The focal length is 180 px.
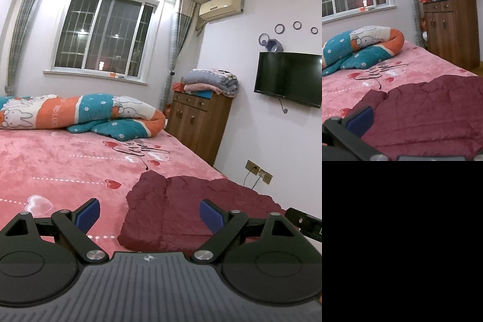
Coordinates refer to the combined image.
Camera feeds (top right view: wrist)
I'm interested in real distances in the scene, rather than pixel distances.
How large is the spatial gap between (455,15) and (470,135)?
1515 mm

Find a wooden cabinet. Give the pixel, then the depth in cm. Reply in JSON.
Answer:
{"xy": [451, 28], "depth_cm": 169.0}

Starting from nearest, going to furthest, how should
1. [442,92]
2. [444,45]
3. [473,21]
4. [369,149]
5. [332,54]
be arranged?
[369,149] < [442,92] < [332,54] < [473,21] < [444,45]

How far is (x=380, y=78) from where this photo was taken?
0.788 metres

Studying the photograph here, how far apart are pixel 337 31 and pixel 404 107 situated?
222.5 centimetres

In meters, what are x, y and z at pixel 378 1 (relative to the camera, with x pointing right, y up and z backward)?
(-0.384, 1.145, -2.385)

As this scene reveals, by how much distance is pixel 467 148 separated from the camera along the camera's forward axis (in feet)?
0.892

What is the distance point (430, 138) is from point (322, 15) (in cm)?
256.4

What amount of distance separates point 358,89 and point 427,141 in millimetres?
481

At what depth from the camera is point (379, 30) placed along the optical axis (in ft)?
3.405

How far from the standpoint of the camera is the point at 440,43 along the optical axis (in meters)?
2.034

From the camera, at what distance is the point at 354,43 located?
1010 millimetres

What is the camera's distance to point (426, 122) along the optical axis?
14.06 inches

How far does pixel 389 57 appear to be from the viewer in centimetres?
105.4

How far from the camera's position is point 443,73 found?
705mm

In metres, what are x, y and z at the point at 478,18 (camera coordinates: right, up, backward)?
(0.766, 0.628, -1.586)

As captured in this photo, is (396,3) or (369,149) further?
(396,3)

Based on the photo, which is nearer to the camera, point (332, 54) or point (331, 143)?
point (331, 143)
